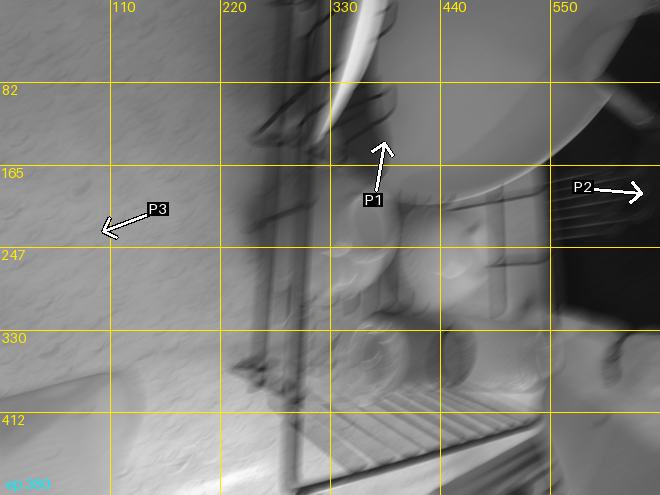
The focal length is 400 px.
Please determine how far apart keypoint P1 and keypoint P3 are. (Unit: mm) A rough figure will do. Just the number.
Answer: 235
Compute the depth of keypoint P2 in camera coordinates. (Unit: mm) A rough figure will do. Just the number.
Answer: 658
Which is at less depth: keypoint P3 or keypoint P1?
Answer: keypoint P3
